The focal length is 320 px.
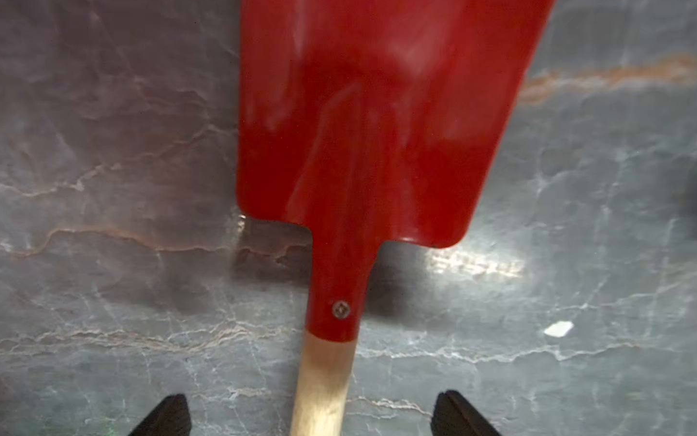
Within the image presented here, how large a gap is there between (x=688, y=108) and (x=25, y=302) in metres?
0.221

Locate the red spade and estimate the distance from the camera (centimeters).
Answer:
(378, 86), 8.4 centimeters

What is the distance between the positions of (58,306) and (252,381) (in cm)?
8.0

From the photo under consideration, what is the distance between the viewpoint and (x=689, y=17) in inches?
3.50

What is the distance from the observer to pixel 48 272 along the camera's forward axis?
0.107 meters

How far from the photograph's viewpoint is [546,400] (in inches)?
5.24

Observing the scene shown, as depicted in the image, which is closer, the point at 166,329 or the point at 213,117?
the point at 213,117

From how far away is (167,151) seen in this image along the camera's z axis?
0.094 metres

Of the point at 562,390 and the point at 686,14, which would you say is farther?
the point at 562,390

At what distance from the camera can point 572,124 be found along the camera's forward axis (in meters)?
0.096

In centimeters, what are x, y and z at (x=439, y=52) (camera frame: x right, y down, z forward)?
(2.1, -3.8, 8.4)

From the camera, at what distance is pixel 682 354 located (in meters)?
0.126

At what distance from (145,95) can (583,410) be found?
0.609 feet

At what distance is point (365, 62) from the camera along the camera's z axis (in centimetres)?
8.2

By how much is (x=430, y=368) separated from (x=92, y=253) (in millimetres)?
130

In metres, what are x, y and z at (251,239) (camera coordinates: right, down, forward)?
(-0.033, 0.007, 0.105)

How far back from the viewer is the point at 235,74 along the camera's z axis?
8.8 cm
